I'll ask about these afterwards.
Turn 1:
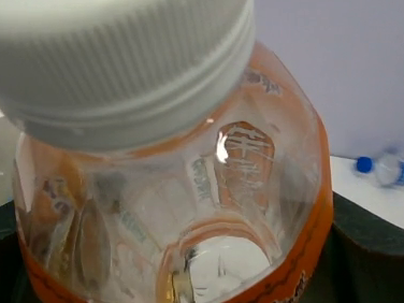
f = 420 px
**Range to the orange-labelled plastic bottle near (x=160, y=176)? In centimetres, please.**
7.7

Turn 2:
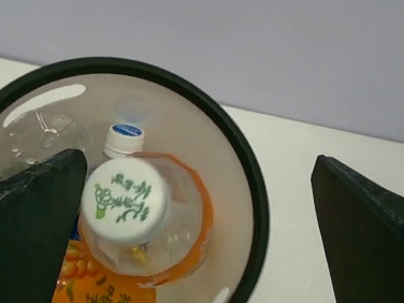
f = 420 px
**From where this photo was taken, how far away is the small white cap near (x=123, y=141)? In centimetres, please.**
34.3

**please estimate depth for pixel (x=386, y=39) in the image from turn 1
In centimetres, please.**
53.5

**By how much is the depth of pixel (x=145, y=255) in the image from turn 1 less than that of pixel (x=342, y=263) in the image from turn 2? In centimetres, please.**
4.1

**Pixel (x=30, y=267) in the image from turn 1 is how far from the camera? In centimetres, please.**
7.9

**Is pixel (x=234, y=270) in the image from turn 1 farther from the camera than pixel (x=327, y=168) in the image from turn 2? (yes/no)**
no

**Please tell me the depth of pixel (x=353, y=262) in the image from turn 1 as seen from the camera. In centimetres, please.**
6.9

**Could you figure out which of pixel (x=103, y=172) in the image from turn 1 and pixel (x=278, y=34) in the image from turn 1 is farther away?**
pixel (x=278, y=34) in the image from turn 1

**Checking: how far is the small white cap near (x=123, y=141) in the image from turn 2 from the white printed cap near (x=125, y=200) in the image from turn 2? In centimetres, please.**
11.1

